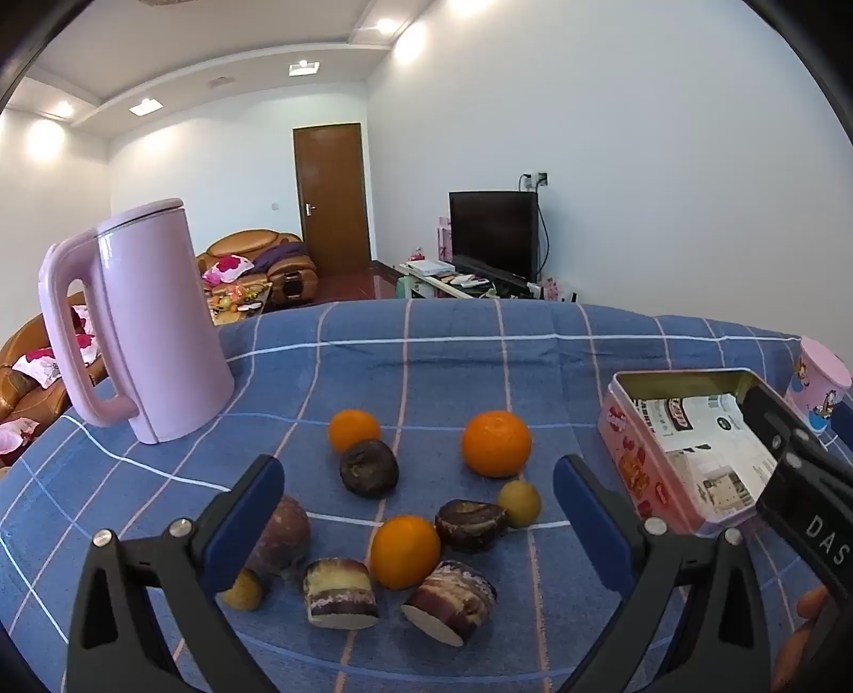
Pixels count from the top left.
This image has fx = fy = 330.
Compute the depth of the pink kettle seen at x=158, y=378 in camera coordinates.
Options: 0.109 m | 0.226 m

0.226 m

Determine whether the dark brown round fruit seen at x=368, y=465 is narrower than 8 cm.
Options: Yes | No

Yes

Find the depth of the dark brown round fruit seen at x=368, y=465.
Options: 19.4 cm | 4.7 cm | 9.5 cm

19.4 cm

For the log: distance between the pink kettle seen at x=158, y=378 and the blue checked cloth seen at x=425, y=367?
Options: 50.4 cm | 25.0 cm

25.0 cm

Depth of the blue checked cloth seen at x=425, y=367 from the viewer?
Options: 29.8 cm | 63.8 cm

29.8 cm

